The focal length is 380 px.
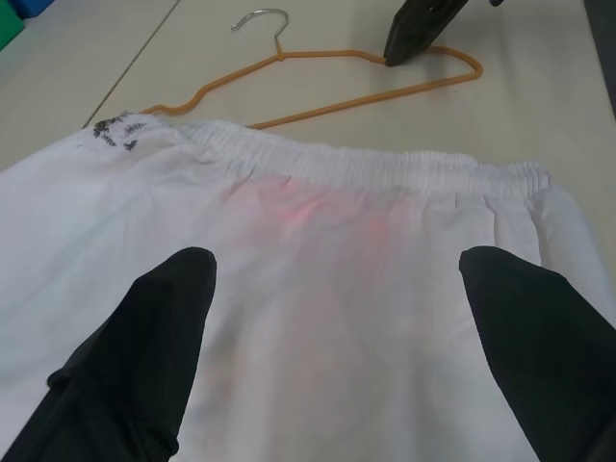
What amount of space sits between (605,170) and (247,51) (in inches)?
11.18

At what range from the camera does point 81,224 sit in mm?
209

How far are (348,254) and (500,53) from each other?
0.676 ft

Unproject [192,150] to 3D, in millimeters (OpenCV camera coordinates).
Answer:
(-71, -50, 232)

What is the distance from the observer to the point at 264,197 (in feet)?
0.673

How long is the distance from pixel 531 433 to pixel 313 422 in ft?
0.288

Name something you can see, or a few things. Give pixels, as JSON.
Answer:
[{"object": "wire hanger", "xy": [327, 87]}]

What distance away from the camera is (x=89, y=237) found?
0.668ft

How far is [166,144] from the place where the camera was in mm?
230

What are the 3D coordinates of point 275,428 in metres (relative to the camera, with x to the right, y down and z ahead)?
(-0.012, 0.075, 0.143)

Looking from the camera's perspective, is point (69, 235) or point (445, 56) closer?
point (69, 235)

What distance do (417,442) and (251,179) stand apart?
15.0cm

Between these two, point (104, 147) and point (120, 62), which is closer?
point (104, 147)

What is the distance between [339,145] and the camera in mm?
243

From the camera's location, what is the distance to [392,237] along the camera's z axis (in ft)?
0.596

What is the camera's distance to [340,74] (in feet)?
0.950

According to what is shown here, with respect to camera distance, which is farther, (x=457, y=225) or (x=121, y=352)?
(x=457, y=225)

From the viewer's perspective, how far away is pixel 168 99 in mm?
316
